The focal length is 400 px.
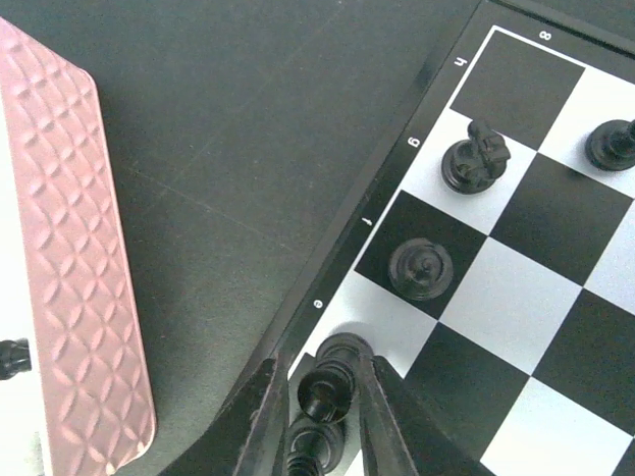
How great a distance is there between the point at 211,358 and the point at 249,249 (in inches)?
1.78

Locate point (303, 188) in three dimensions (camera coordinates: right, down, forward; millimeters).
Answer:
(-6, -20, 156)

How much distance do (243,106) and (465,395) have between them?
135 millimetres

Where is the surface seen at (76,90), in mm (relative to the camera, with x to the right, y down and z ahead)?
(-99, -61, 161)

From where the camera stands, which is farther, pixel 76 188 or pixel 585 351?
pixel 76 188

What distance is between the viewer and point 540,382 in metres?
0.12

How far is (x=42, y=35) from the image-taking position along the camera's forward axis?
0.18 meters

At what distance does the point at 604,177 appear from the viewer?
124 mm

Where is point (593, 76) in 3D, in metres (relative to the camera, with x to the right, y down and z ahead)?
(0.089, -0.052, 0.128)

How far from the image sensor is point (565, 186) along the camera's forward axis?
126 mm

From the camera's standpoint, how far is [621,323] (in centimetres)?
12.0

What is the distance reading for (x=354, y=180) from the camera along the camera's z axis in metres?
0.15

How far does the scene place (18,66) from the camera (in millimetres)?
134

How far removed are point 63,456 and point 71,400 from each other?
15 millimetres

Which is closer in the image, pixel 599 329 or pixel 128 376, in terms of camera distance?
pixel 599 329

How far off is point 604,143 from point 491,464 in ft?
0.34

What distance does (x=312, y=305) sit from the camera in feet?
0.44

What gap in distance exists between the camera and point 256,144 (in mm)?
161

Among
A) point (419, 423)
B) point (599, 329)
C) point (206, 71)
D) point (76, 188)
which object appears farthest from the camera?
point (206, 71)

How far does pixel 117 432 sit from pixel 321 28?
0.17 meters

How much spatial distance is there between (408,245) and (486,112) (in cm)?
5.2

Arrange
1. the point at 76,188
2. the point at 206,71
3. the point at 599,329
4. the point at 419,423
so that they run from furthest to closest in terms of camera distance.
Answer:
1. the point at 206,71
2. the point at 76,188
3. the point at 599,329
4. the point at 419,423

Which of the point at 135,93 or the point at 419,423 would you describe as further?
the point at 135,93
